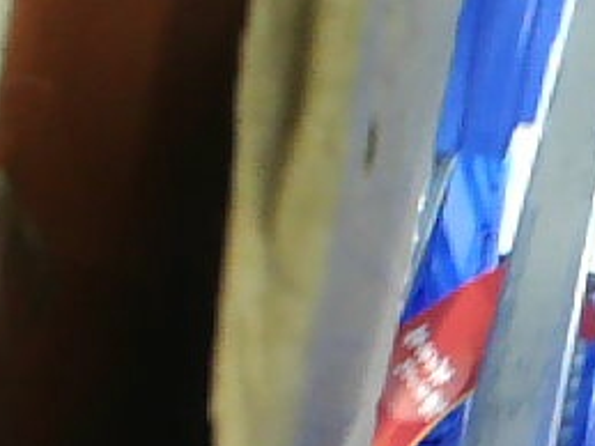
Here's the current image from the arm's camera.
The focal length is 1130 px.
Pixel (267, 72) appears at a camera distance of 74mm.
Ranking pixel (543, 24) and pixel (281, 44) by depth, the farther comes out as pixel (543, 24).
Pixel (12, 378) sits 96mm from the camera.
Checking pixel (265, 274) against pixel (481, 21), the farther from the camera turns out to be pixel (481, 21).
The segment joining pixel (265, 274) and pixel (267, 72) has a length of 13mm.
